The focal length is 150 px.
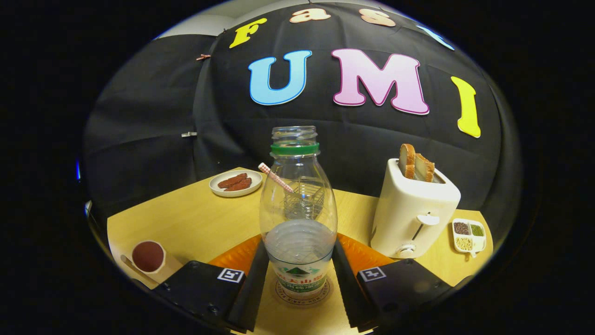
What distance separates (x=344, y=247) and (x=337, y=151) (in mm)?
470

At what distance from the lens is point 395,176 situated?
0.210 metres

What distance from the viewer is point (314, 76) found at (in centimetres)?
46.7

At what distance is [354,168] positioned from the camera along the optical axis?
1.736ft

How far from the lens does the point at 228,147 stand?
813mm

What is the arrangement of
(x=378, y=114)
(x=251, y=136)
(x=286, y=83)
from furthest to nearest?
(x=251, y=136) → (x=286, y=83) → (x=378, y=114)

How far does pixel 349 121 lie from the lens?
1.575 ft

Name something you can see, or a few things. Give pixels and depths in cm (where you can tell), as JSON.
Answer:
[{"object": "wooden table", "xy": [195, 223], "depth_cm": 30.8}, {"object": "white toaster", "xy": [413, 211], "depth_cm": 15.7}, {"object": "checked straw", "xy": [267, 171]}, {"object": "clear glass cup", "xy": [307, 197]}, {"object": "orange mat", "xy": [235, 257], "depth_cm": 9.2}, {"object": "clear plastic bottle", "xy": [298, 218]}]

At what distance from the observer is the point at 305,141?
0.087 meters

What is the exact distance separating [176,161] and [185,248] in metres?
0.877

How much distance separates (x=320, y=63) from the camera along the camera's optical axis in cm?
43.6

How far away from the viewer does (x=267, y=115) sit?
0.618 meters

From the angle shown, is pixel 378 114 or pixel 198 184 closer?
pixel 378 114

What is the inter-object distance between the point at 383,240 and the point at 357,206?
186 millimetres

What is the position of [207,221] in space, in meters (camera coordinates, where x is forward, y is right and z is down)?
(0.327, -0.246, 0.143)

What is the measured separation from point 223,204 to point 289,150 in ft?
1.385

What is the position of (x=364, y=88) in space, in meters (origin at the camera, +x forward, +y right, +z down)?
(0.411, 0.217, -0.336)

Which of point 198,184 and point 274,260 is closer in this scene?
point 274,260
